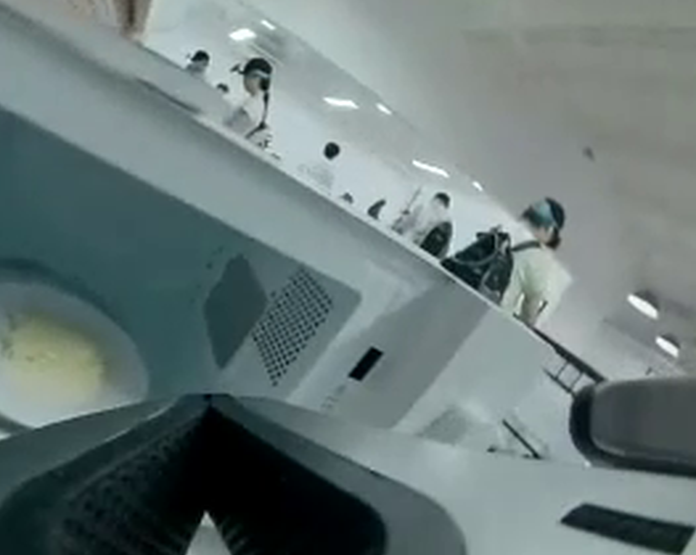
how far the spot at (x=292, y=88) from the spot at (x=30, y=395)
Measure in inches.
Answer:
roughly 150.0 inches
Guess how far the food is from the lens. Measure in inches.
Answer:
roughly 9.3 inches
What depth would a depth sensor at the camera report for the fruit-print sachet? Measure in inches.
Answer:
not in view
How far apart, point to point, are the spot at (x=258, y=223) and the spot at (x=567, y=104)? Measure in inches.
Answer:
roughly 189.7 inches
